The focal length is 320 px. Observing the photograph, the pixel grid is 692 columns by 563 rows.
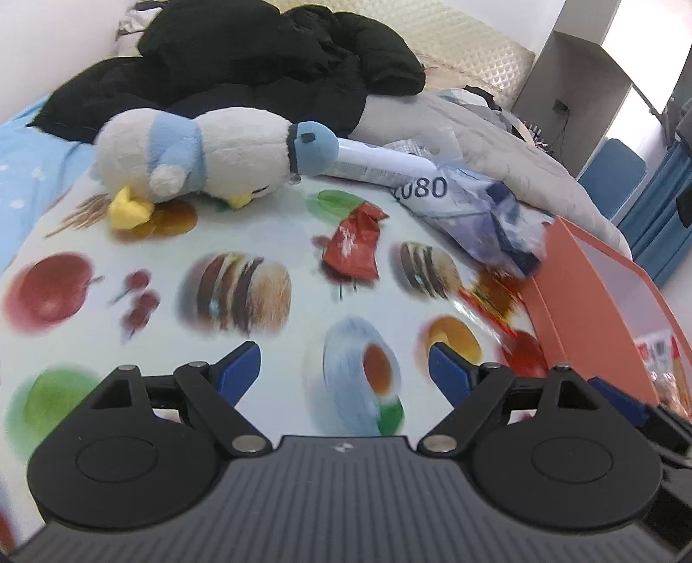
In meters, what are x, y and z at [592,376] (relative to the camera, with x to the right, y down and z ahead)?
(0.259, 0.109, 0.251)

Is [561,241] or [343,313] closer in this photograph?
[343,313]

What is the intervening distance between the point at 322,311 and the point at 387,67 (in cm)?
52.2

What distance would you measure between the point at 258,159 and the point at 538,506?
320 millimetres

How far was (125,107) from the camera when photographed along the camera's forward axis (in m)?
0.357

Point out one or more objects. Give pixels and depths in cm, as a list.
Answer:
- fuzzy plush duck [203, 151]: 26.9 cm
- glossy cloth [172, 346]: 21.3 cm
- crinkled red foil snack packet [352, 249]: 33.3 cm

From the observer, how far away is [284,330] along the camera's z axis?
25.9 cm

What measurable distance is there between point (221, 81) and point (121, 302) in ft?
1.242

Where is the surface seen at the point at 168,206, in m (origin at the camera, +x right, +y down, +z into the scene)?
(-0.194, -0.072, 0.312)

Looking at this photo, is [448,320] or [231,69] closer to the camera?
[448,320]

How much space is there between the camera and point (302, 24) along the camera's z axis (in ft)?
1.753

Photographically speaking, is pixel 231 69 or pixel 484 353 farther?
pixel 231 69

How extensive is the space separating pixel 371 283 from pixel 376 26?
0.653 m

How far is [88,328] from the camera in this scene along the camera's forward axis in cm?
18.9

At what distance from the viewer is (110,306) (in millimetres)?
210

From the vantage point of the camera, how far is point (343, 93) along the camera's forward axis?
0.525m

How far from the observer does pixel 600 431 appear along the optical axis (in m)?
0.050

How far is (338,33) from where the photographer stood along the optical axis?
1.964 feet
